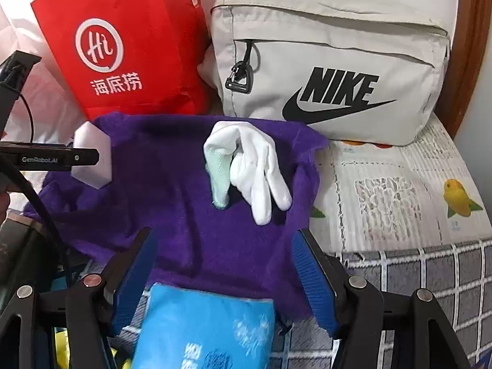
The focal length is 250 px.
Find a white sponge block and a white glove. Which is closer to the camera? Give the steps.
White sponge block: pixel (98, 175), depth ~ 28.7 cm
White glove: pixel (240, 156), depth ~ 24.2 cm
Compare the depths: 24.2 < 28.7
Closer to the camera: white glove
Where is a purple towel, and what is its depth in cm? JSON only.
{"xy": [212, 249], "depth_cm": 22.9}
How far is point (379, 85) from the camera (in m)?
0.237
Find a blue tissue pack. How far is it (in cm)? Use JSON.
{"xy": [203, 349], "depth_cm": 12.4}
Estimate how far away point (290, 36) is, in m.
0.244
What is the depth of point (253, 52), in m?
0.267
